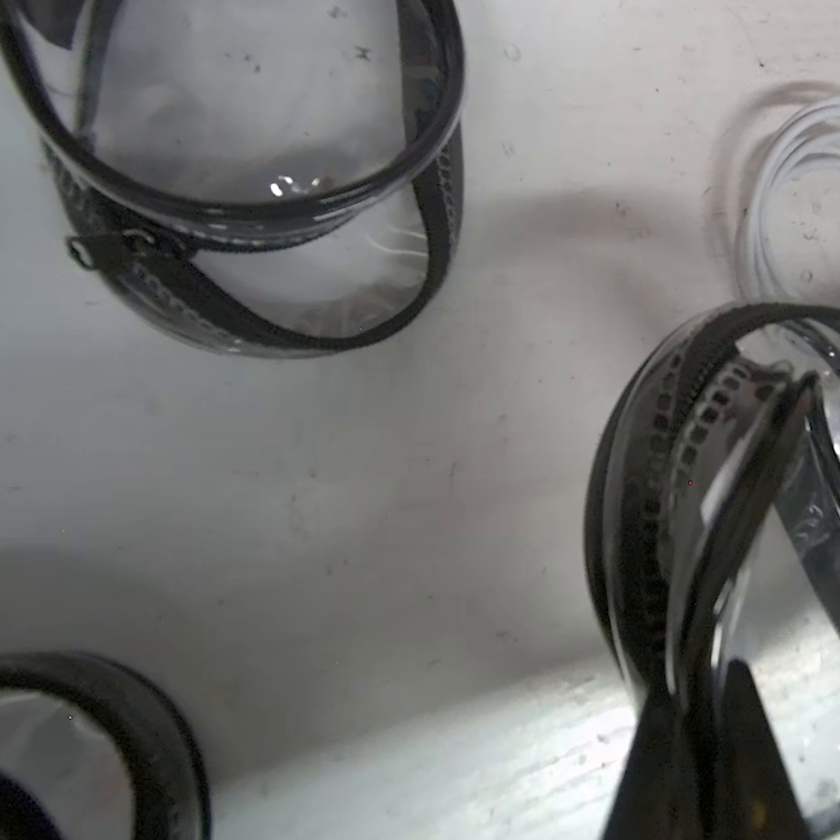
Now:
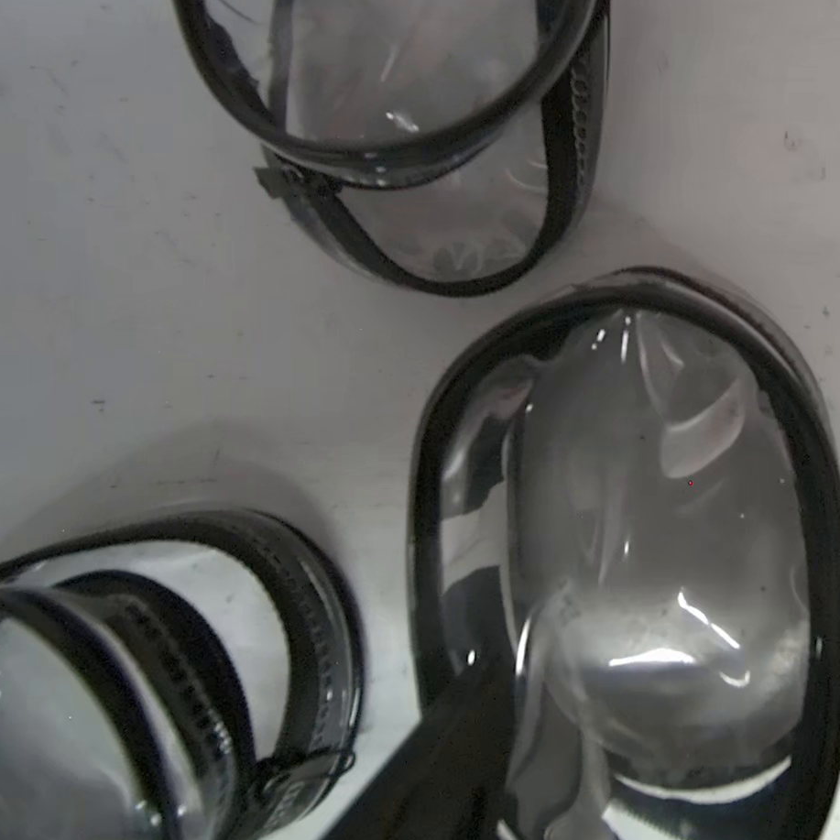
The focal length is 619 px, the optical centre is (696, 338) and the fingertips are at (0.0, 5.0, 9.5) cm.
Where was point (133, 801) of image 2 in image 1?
out of view
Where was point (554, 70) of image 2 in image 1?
[438, 144]
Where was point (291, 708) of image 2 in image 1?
out of view
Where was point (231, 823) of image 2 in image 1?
out of view
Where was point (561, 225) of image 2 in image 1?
[438, 281]
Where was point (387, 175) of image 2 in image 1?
[266, 234]
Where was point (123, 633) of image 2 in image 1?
out of view
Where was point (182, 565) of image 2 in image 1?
out of view
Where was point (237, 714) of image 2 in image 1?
out of view
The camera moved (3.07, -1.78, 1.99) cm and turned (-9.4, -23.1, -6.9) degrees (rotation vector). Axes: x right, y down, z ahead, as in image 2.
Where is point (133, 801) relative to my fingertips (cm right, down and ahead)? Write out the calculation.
Same point in image 1: out of view, so can't triangulate
Depth by eye ≈ 10.5 cm
Right of the camera ≈ -9.6 cm
Down from the camera ≈ 7.4 cm
From the fingertips = (right, down, depth) - fingertips = (-9.6, 7.4, 10.5) - (0.0, 5.0, 9.5) = (-9.6, 2.4, 1.0) cm
Between the fingers? no
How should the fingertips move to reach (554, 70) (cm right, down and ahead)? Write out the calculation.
Same point in image 1: (438, 144)
Lens distortion: small
Corrected for the turn = (438, 144) rotated by (9.4, 23.1, 6.9) degrees = (724, 29)
Parallax in x = 724 - 554 = 170 px
Pixels from centre = 724 - 696 = 28 px
Depth = (focal length · move right - pixels from centre · move ahead) / parallax = (619 · 3.07 - 28 · 1.99) / 170 = (1900.33 - 55.72) / 170 = 1844.61 / 170 = 10.9 cm
Right of the camera ≈ -2.5 cm
Down from the camera ≈ -4.4 cm
From the fingertips = (right, down, depth) - fingertips = (-2.5, -4.4, 10.9) - (0.0, 5.0, 9.5) = (-2.5, -9.4, 1.4) cm
Between the fingers? no
